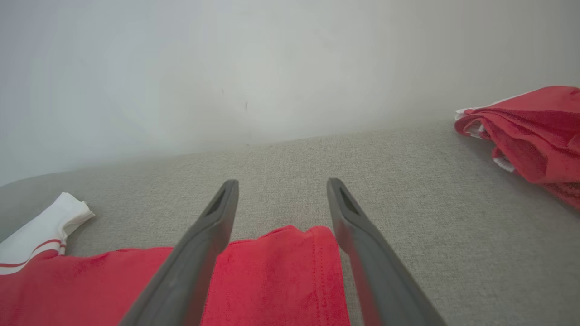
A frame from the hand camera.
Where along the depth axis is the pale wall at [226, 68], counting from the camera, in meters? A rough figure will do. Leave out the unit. 0.38
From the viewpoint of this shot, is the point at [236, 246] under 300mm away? Yes.
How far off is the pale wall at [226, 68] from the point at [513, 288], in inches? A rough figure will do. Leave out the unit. 17
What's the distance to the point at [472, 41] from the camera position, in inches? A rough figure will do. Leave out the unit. 13
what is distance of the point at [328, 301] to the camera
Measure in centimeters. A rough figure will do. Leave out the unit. 13
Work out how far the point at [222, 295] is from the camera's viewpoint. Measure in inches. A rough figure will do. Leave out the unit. 6
